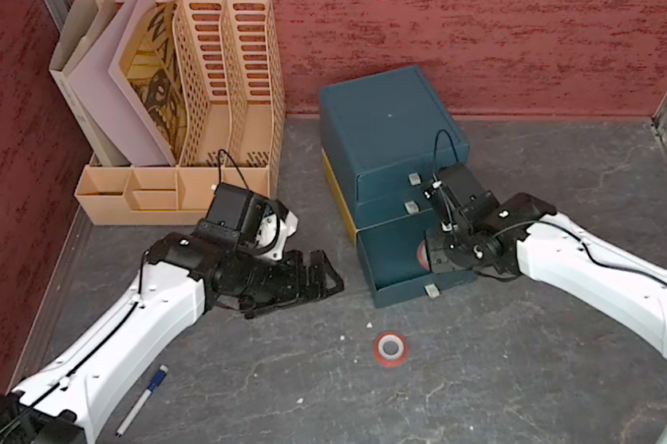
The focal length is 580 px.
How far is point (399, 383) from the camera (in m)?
0.880
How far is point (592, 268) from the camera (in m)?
0.543
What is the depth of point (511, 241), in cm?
60.2
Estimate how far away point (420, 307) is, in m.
0.961
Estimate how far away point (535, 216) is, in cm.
61.9
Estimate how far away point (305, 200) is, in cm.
110.1
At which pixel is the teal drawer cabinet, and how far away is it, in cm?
(384, 136), 90.4 cm
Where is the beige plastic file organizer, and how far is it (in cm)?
(220, 128), 119.3 cm
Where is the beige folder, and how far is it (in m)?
(101, 153), 1.010 m
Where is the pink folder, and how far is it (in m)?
(124, 139), 1.007 m
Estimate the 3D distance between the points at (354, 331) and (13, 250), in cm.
56.3
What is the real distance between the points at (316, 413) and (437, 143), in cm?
44.9
